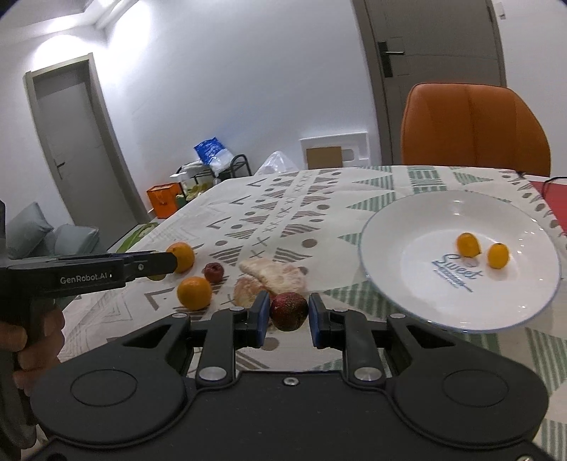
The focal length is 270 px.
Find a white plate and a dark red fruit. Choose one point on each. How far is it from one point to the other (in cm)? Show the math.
White plate: pixel (410, 258), depth ≈ 25.2 cm
Dark red fruit: pixel (288, 311), depth ≈ 11.9 cm
Gap in the image plane ≈ 12.4 cm
Depth gap = 25.2 - 11.9 = 13.3 cm
Straight-line distance = sqrt(gap in the image plane^2 + depth gap^2) = sqrt(12.4^2 + 13.3^2) = 18.2 cm
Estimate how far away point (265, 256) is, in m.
0.323
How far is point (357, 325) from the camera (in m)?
0.085
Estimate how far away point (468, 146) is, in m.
0.591
